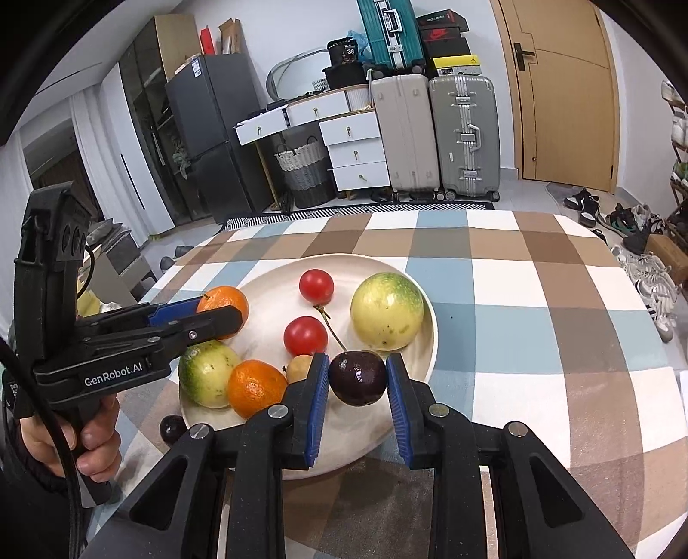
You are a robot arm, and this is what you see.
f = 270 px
How much distance separates the camera from the large yellow-green speckled fruit at [387, 310]? Report lengths in mm.
Answer: Approximately 164 mm.
What's the distance to the small tan round fruit at [299, 367] from the camera position? Report lengths in mm.
Answer: Approximately 167 mm.
Tell me how far it is between the large yellow-green speckled fruit at [387, 310] and the greener speckled fruit at [207, 372]. Report lengths in mm.
Answer: Approximately 129 mm.
Could you figure out which of the dark purple cherry at [357, 379] and the red cherry tomato at [317, 285] is farther away?
Answer: The red cherry tomato.
As seen in the photo, which lies farther from the camera: pixel [479, 273] or pixel [510, 95]?
Answer: Pixel [510, 95].
